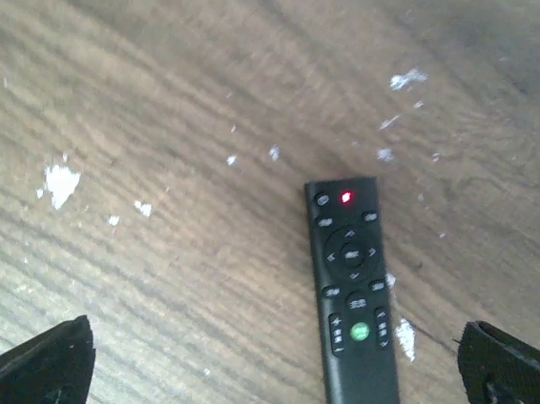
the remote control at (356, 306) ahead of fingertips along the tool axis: 8.0 cm.
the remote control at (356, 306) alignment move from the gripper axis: 3.8 cm to the right, then 5.3 cm down.
